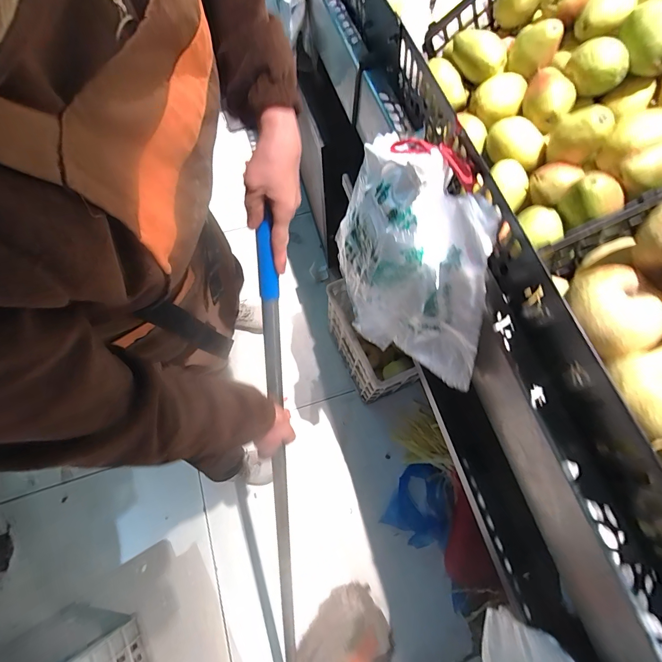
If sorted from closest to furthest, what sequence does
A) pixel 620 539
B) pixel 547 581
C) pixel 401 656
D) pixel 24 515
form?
pixel 620 539 < pixel 547 581 < pixel 401 656 < pixel 24 515

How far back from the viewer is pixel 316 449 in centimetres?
118.4

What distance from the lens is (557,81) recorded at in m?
0.448

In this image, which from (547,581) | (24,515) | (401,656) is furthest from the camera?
(24,515)

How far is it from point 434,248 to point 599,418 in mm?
284

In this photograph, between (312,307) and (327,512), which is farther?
(312,307)

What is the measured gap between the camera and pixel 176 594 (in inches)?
40.24

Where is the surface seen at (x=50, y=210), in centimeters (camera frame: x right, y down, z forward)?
(-12.7, -5.5, 15.6)

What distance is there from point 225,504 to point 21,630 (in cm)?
65.4

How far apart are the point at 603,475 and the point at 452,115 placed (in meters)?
0.484

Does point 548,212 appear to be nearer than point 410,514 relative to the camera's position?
Yes

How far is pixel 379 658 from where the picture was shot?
947 mm

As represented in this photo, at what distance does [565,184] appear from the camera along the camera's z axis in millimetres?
401

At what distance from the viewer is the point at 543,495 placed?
1.465ft

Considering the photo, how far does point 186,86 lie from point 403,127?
456 millimetres

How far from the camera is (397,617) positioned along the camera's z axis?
102.1 centimetres

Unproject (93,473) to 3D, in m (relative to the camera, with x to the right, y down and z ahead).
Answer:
(-0.772, 0.463, 1.117)

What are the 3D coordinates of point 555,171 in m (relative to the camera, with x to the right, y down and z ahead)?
(0.272, -0.193, 0.415)

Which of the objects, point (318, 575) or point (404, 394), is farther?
point (404, 394)

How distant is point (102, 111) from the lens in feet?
0.605

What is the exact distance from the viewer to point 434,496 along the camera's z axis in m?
1.094

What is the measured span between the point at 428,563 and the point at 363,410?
499 millimetres

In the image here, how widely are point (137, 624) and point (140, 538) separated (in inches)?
8.62
